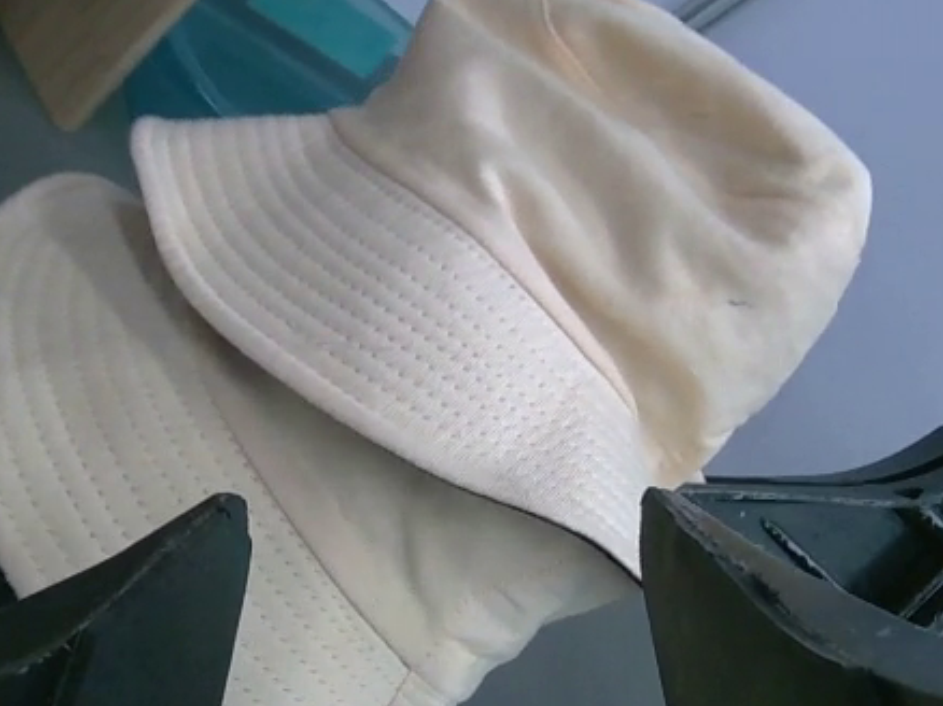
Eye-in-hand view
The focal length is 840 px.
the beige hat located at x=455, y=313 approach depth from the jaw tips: 7 cm.
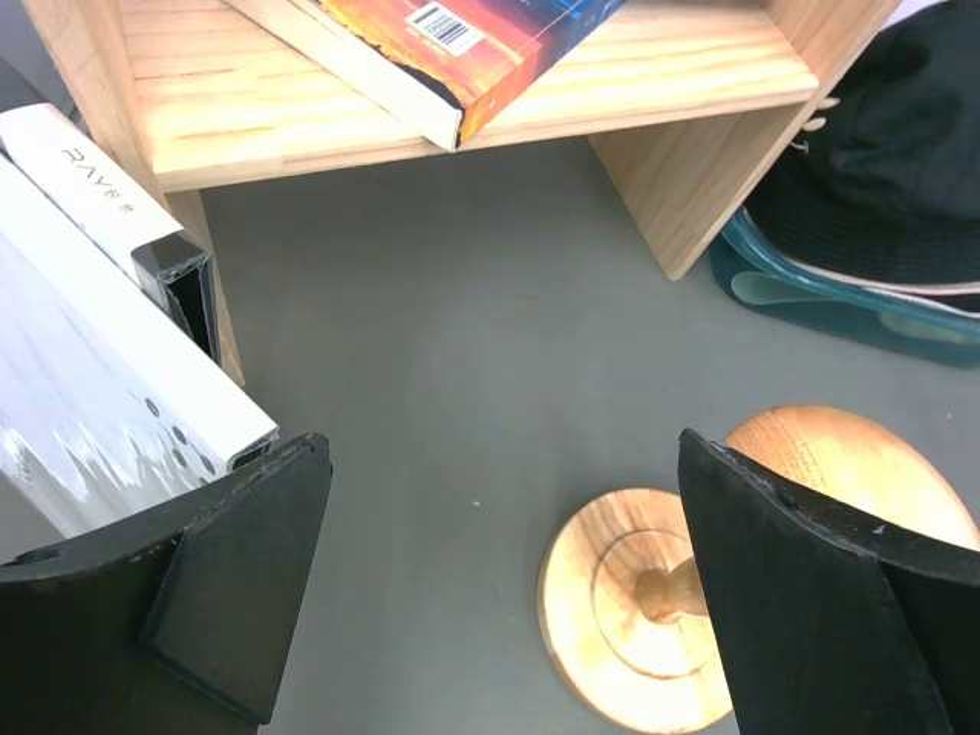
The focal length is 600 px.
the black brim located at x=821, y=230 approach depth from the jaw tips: 29 cm.
